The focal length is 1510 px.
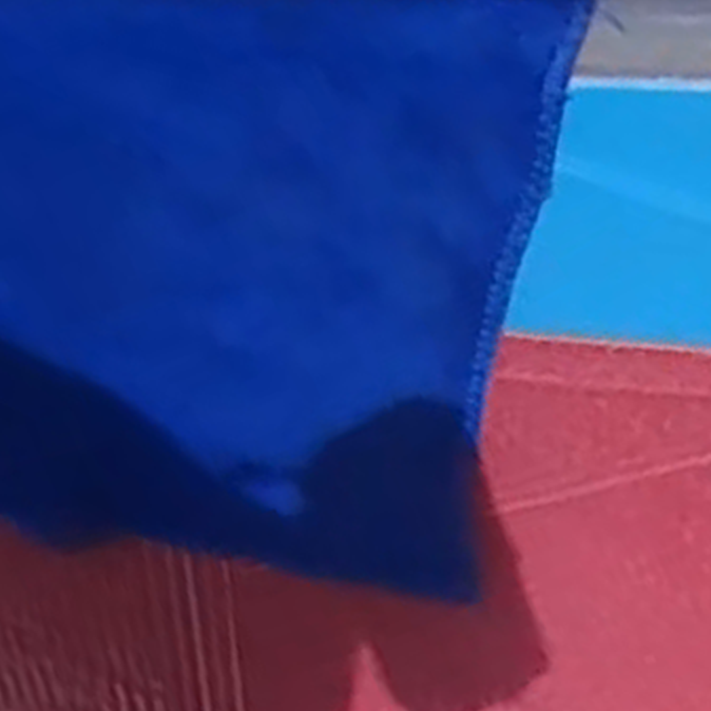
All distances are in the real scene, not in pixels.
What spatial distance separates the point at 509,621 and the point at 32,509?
156mm

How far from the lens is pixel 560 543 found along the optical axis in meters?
0.455

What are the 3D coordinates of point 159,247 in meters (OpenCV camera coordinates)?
(-0.056, -0.031, 0.429)

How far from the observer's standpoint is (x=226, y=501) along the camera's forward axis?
46.2cm

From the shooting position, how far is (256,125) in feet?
1.336

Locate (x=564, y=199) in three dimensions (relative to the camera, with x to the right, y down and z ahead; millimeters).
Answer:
(53, -40, 391)

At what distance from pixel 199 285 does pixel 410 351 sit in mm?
64

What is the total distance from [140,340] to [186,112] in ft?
0.240

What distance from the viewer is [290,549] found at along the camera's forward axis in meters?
0.472

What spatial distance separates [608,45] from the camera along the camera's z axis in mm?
398

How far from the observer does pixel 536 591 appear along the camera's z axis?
469 millimetres

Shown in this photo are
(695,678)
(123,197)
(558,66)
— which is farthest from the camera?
(695,678)

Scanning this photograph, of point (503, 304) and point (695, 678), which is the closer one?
point (503, 304)

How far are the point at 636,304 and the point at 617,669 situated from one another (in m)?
0.133

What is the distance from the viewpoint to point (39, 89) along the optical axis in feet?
1.358

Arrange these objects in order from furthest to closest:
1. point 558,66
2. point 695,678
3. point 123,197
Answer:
point 695,678, point 123,197, point 558,66

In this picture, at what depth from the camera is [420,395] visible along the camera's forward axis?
0.431 metres

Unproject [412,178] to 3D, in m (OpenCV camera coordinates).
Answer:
(0.015, -0.047, 0.403)

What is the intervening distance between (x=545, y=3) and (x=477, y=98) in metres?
0.036

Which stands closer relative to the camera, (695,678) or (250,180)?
(250,180)

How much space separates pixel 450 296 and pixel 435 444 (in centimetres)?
5.2

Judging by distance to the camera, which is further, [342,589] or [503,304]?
[342,589]

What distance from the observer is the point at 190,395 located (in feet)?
1.471
